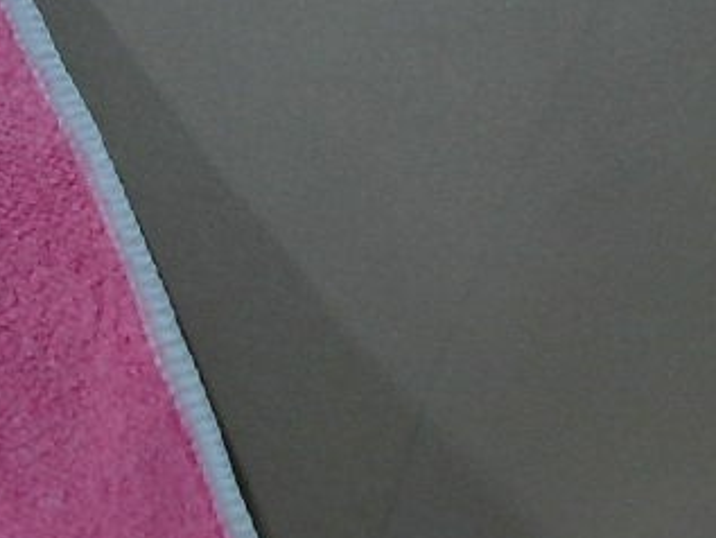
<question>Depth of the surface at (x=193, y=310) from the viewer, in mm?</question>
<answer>approximately 193 millimetres</answer>
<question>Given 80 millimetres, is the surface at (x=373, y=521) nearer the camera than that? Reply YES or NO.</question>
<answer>NO</answer>
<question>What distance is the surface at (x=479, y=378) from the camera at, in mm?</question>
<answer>approximately 189 millimetres</answer>
